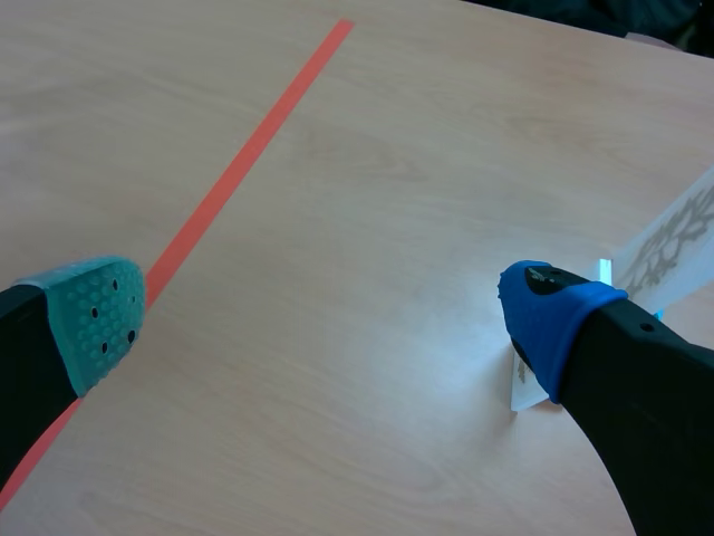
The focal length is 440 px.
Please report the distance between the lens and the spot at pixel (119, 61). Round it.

Roughly 48 cm.

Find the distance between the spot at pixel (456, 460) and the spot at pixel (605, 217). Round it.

Roughly 25 cm.

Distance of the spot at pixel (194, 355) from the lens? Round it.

Roughly 32 cm.

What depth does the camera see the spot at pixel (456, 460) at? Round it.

Roughly 29 cm.

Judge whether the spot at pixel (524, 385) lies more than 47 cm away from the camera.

No.

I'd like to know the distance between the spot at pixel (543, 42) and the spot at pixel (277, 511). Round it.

Roughly 55 cm.

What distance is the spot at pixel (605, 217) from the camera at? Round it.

Roughly 39 cm.

